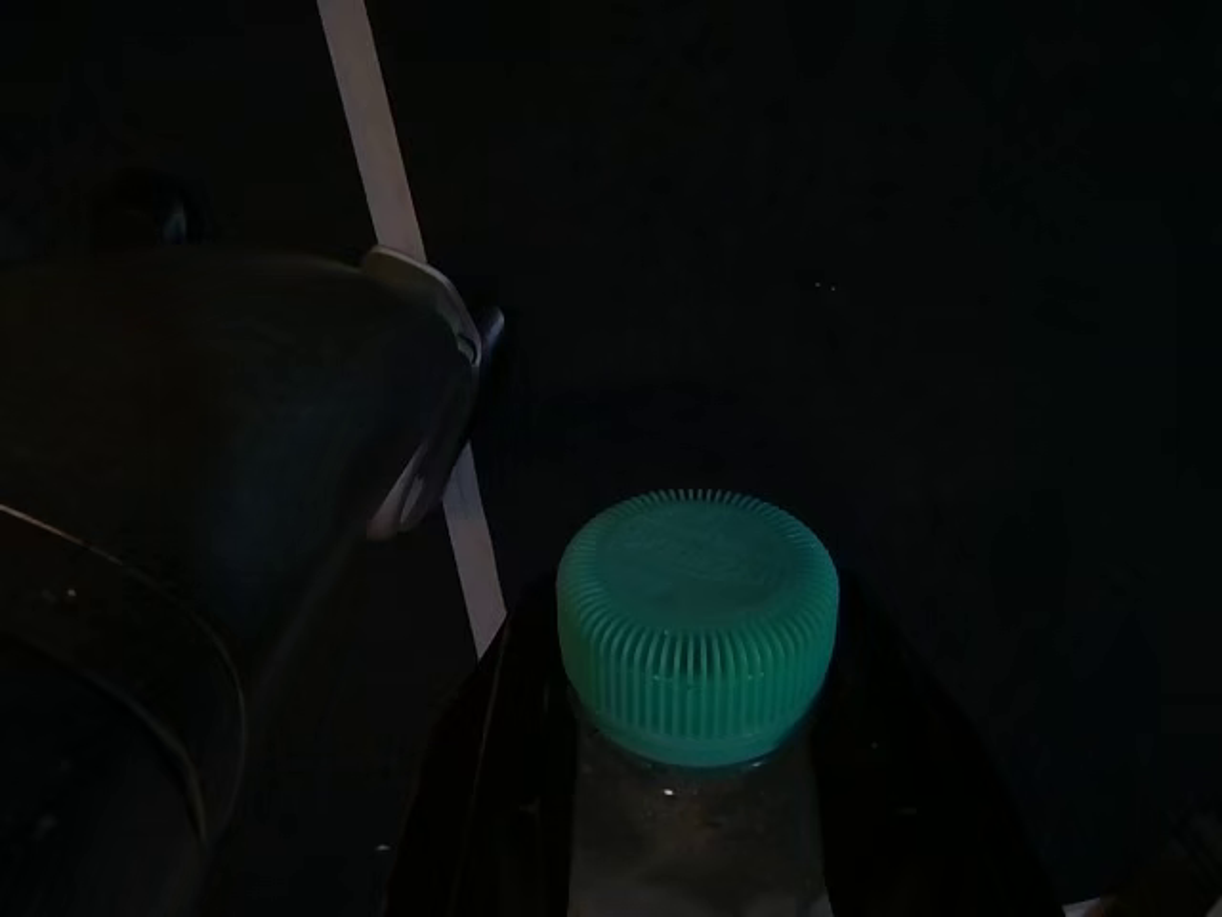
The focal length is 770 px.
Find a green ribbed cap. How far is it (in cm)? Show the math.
Pixel: (697, 597)
Opposite edges: (560, 628), (835, 628)
Size in pixels = 835 - 560 = 275 px
True size ≈ 2.6 cm
Distance from the camera = focal length × true size / size in pixels = 770 × 2.6 / 275 = 7.3 cm
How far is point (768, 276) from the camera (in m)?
0.562
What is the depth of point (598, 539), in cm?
7.7
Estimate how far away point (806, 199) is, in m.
0.556
